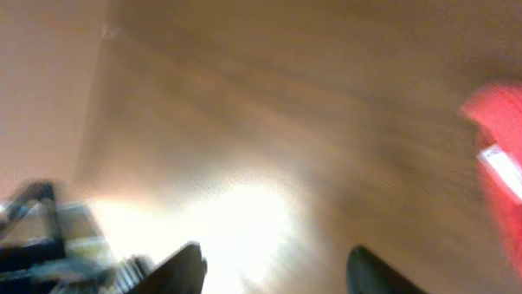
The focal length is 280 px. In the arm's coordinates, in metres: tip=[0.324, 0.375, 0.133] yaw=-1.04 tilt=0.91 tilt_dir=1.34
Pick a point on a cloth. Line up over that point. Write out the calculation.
Cloth: pixel (511, 108)
Spot straight below the gripper: (411, 227)
Error right in the picture ≈ 0.062 m
Error up in the picture ≈ 0.072 m
Picture right, in the arm's axes = (cos(yaw), sin(yaw)) = (cos(-1.04), sin(-1.04)) = (0.506, -0.862)
Picture up, in the arm's axes = (-sin(yaw), cos(yaw)) = (0.862, 0.506)
Move = error right × picture right + error up × picture up = 0.062 × (0.506, -0.862) + 0.072 × (0.862, 0.506) = (0.093, -0.017) m
New position = tip + move = (0.324, 0.375) + (0.093, -0.017) = (0.417, 0.358) m
Distance to move = √(0.093² + (-0.017)²) = 0.095 m
Already lined up (within 0.02 m)? 0.095 ≥ 0.02, so no
